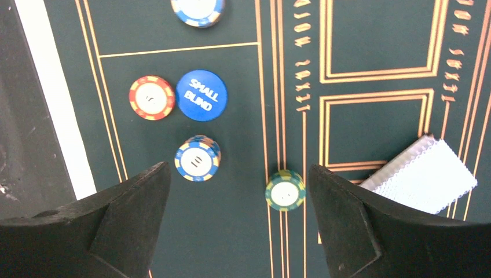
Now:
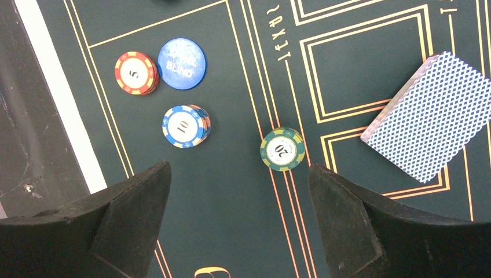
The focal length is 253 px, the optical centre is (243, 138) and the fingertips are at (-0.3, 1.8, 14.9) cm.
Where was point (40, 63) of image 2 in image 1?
[33, 58]
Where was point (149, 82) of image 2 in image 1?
[166, 111]
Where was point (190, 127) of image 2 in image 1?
[203, 163]
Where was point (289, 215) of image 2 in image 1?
[277, 250]
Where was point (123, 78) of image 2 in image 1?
[138, 101]
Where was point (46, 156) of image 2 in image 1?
[29, 158]
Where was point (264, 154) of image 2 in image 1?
[268, 194]
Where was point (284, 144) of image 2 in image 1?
[288, 188]
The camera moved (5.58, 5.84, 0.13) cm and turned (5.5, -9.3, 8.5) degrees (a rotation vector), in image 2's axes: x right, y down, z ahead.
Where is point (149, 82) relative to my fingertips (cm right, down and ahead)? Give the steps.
In image 1: (166, 111)
Lens distortion: small
Without the rotation = (166, 111) rotated by (-5.5, 9.3, -8.5) degrees = (208, 144)
Disparity in y = 144 − 82 = 62 px
Pixels from centre = 144 − 138 = 6 px
Depth = (focal length × move down − pixels from centre × move ahead) ÷ disparity = (253 × 5.84 − 6 × 0.13) ÷ 62 = (1477.52 − 0.78) ÷ 62 = 1476.74 ÷ 62 = 23.8 cm
Right of the camera = (x − centre x) × depth ÷ focal length = (149 − 243) × 23.8 ÷ 253 = -8.8 cm
Down from the camera = (y − centre y) × depth ÷ focal length = (82 − 138) × 23.8 ÷ 253 = -5.3 cm
Offset = (right, down, depth) − fingertips = (-8.8, -5.3, 23.8) − (-0.3, 1.8, 14.9) = (-8.5, -7.1, 8.9) cm
Between the fingers? no
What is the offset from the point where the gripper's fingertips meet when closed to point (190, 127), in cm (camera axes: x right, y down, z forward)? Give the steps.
In image 1: (203, 163)
Lens distortion: small
Without the rotation = (203, 163) rotated by (-5.5, 9.3, -8.5) degrees = (250, 190)
Disparity in y = 190 − 127 = 63 px
Pixels from centre = 190 − 138 = 52 px
Depth = (focal length × move down − pixels from centre × move ahead) ÷ disparity = (253 × 5.84 − 52 × 0.13) ÷ 63 = (1477.52 − 6.76) ÷ 63 = 1470.76 ÷ 63 = 23.3 cm
Right of the camera = (x − centre x) × depth ÷ focal length = (190 − 243) × 23.3 ÷ 253 = -4.9 cm
Down from the camera = (y − centre y) × depth ÷ focal length = (127 − 138) × 23.3 ÷ 253 = -1.0 cm
Offset = (right, down, depth) − fingertips = (-4.9, -1.0, 23.3) − (-0.3, 1.8, 14.9) = (-4.6, -2.8, 8.4) cm
Between the fingers? no
